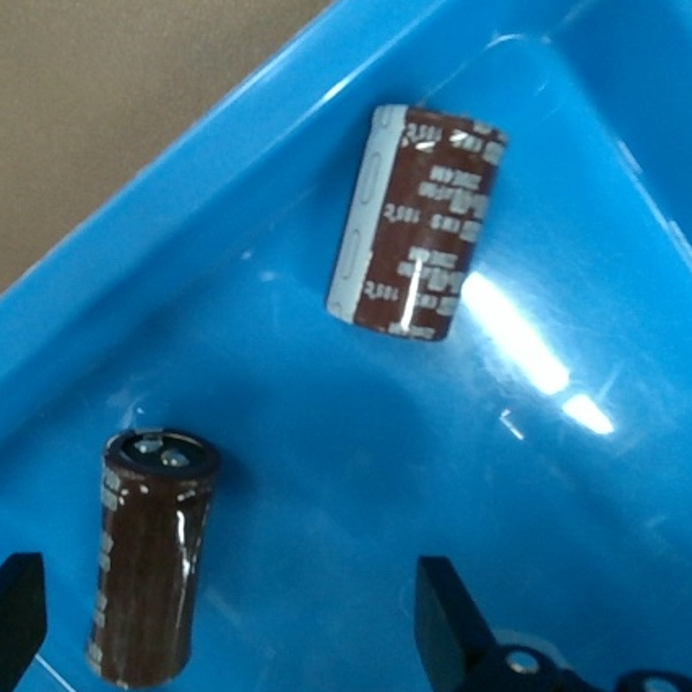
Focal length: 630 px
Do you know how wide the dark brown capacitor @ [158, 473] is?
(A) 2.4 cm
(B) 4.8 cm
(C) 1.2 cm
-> A
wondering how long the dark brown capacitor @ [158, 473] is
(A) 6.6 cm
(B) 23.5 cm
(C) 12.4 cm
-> A
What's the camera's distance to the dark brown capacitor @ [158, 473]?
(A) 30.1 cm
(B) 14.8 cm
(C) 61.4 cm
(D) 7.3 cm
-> B
